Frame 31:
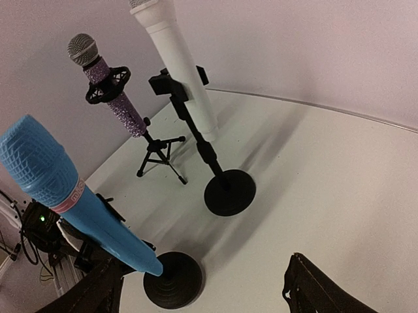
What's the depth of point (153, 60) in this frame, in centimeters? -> approx. 82.9 centimeters
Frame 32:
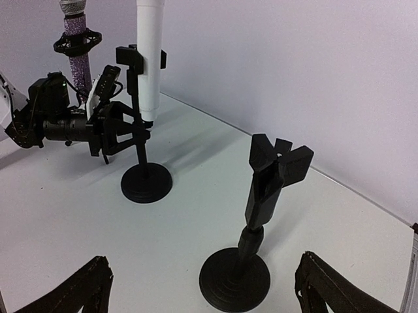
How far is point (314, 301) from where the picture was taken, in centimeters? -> approx. 7.7 centimeters
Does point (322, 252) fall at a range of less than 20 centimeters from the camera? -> no
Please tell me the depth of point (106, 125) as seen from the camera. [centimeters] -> approx. 33.2 centimeters
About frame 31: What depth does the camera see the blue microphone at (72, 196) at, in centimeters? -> approx. 14.3 centimeters
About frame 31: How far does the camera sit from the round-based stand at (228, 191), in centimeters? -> approx. 45.0 centimeters
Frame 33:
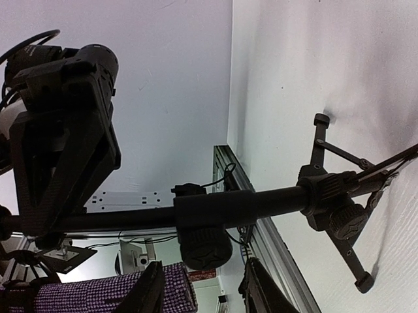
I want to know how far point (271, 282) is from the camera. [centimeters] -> approx. 7.1 centimeters
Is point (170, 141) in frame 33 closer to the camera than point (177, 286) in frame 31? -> no
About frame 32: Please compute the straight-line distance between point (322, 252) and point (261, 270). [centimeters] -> approx. 13.2 centimeters
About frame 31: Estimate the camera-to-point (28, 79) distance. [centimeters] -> approx. 54.7 centimeters
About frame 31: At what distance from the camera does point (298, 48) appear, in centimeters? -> approx. 47.6 centimeters
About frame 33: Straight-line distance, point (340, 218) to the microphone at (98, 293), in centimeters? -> approx. 14.8 centimeters
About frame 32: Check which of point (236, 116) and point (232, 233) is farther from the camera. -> point (236, 116)
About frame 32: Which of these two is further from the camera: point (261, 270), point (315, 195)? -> point (315, 195)
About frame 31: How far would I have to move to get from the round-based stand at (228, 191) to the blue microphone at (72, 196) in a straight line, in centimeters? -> approx. 34.3 centimeters
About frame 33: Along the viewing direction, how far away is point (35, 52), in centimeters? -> approx. 16.3 centimeters
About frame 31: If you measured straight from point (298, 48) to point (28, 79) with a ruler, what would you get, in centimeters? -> approx. 81.0 centimeters
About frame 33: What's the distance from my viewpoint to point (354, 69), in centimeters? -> approx. 16.0 centimeters
